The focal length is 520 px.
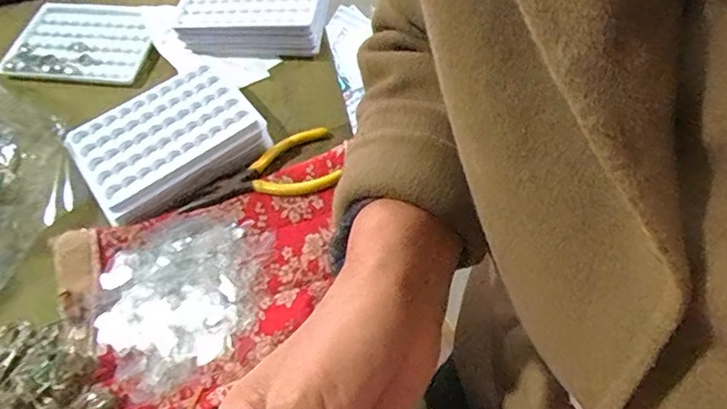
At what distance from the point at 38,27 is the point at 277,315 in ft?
1.274

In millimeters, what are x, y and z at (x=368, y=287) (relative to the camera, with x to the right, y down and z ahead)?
(3, 35, 225)

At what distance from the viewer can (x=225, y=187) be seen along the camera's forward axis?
419 millimetres

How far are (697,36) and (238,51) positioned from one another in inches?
16.64

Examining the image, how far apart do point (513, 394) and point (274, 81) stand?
330 mm

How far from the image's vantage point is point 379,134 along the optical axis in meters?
0.273

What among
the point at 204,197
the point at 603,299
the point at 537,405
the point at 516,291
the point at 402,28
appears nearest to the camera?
the point at 603,299

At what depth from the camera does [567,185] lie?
0.190 metres

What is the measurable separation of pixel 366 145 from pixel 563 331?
133 millimetres

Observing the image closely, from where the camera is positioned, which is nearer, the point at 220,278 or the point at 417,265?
the point at 417,265

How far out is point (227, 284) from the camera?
37.3 cm

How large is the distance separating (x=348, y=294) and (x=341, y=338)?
2.2 cm

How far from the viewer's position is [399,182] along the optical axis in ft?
0.830

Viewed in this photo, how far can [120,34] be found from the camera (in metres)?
0.513

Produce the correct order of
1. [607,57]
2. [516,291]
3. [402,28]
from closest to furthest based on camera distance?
[607,57]
[516,291]
[402,28]

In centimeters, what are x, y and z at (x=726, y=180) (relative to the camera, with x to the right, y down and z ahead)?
(10.7, -0.7, 14.0)

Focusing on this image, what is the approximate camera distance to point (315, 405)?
19.9 cm

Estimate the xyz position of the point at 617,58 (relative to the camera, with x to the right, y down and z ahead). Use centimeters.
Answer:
(6.6, -3.8, 12.4)

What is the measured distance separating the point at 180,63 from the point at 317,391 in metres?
0.389

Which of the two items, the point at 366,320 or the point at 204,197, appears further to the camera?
the point at 204,197

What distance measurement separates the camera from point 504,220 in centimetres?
20.6

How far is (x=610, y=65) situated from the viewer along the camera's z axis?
0.124 meters

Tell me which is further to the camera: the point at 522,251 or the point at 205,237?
the point at 205,237
